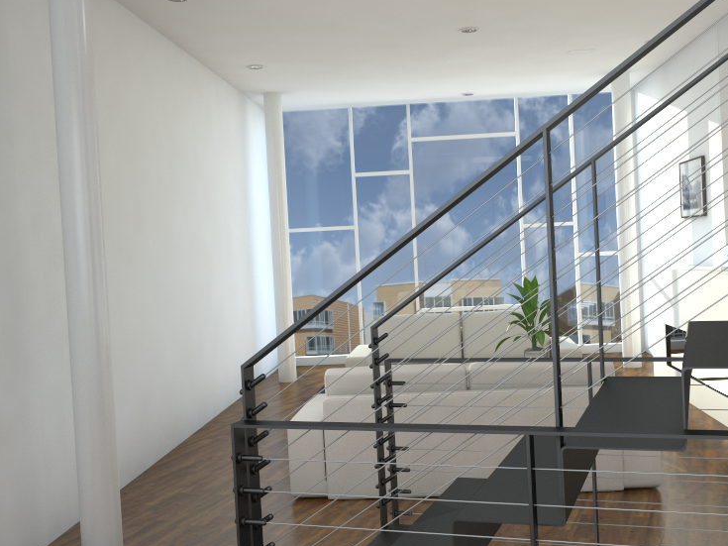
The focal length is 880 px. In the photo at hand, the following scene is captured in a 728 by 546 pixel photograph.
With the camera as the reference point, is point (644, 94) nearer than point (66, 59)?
No

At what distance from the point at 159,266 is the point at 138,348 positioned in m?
0.59

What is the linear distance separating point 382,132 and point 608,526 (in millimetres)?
5510

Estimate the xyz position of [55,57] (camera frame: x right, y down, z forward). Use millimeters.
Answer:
(-1114, -778, 3217)

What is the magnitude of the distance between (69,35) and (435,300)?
5.47 m

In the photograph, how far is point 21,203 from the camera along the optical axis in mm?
3386

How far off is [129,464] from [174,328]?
1.03 m

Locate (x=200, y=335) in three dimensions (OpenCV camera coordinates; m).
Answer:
(-1.05, 0.40, 5.71)

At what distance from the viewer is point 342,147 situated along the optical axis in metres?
8.29

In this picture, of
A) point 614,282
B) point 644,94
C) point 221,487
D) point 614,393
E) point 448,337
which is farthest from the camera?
point 614,282

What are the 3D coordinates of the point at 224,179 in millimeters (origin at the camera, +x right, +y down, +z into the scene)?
(-1032, -689, 6535)

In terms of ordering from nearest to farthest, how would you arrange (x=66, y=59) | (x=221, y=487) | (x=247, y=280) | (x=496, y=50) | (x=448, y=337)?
(x=66, y=59) → (x=221, y=487) → (x=496, y=50) → (x=448, y=337) → (x=247, y=280)

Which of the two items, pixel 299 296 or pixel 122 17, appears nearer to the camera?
pixel 122 17

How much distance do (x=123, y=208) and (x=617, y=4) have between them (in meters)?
2.96

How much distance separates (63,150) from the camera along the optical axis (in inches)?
127

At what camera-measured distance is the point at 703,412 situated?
5.21 meters

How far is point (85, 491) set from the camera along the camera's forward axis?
10.7ft

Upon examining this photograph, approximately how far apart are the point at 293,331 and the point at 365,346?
4.57 metres

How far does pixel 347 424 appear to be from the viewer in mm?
1955

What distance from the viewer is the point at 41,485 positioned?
3.44 metres

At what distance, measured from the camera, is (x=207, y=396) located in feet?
19.1

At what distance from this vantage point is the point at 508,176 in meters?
8.16

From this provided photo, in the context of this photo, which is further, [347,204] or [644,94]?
[347,204]
